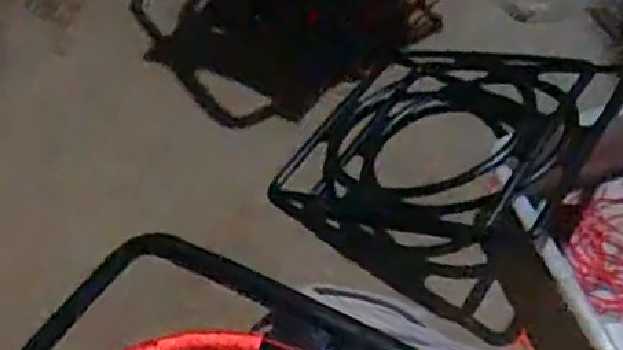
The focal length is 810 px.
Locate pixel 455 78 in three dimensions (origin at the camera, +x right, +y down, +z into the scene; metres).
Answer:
(0.200, -0.133, 1.112)

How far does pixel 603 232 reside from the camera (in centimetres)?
94.3

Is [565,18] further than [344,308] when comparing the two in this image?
Yes

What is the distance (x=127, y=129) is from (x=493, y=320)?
59.2cm

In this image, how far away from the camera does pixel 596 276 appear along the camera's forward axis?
0.901 m

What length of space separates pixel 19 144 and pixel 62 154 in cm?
5.7

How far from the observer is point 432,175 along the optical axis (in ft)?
3.715

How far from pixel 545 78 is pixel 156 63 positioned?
58.2 cm

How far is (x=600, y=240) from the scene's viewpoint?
93.7cm

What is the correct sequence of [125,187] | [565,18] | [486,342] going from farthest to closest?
[565,18]
[125,187]
[486,342]

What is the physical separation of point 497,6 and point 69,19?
67.0cm

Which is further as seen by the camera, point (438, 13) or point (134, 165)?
point (438, 13)

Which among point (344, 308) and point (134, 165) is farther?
point (134, 165)

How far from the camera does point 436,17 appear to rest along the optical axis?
1.317m

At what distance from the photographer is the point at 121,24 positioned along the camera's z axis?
127.2 cm

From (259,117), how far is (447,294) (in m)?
0.408

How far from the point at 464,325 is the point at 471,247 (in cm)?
9.0

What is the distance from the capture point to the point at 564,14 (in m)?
1.266

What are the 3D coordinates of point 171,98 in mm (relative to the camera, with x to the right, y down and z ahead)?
(-203, -112, 1194)

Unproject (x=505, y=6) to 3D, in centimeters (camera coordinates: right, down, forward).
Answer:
(30.9, -26.9, 128.1)

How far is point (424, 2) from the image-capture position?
1.381 meters

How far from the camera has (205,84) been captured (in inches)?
49.66

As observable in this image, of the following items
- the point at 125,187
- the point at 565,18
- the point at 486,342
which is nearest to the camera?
the point at 486,342
